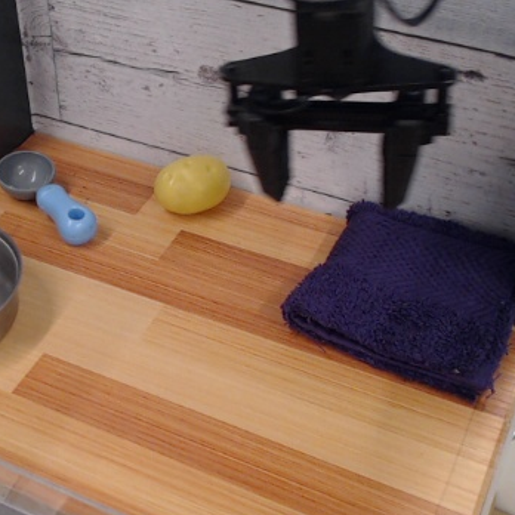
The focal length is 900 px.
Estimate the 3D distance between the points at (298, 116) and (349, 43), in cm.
5.0
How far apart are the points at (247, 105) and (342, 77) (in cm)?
4.8
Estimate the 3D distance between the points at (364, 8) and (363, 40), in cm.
1.3
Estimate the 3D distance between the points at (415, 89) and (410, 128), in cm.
1.6
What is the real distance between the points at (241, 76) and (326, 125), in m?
0.045
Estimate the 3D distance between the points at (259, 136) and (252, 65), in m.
0.032
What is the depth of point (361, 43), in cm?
37.3
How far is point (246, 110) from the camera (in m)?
0.414
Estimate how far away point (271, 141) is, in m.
0.419
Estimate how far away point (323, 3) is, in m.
0.353
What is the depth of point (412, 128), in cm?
39.1
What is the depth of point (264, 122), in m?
0.412
